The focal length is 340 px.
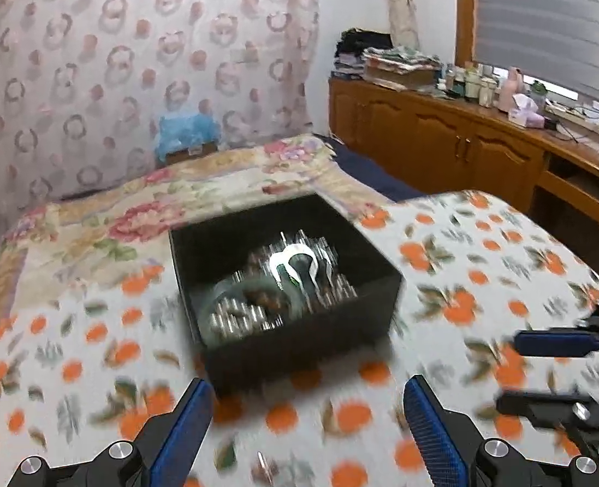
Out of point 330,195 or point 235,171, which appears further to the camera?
point 235,171

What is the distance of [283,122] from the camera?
209.8cm

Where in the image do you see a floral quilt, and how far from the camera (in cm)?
(200, 186), 117.4 cm

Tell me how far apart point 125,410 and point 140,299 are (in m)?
0.108

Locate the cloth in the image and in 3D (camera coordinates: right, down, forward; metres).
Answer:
[342,476], at (0.022, 0.123, 0.147)

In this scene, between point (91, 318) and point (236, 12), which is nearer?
point (91, 318)

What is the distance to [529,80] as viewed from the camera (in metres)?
1.308

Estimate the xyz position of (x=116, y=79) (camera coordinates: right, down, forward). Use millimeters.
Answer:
(-1025, -969, 1540)

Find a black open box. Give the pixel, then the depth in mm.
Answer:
(364, 306), 192 mm

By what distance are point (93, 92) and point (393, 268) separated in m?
1.996

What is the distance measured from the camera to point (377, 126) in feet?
6.101

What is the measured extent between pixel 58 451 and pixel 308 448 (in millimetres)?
170

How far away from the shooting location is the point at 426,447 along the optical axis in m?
0.084

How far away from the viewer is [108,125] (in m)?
1.643

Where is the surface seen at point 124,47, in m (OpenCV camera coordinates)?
(-0.969, -1.146, 1.473)

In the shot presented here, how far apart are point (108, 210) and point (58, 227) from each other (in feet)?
0.673

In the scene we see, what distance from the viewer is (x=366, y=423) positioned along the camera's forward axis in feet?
0.570

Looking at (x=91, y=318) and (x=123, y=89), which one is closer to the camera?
(x=91, y=318)

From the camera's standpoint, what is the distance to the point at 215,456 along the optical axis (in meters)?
0.158

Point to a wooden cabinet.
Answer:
(473, 142)

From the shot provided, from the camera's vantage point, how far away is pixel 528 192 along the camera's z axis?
3.605 ft
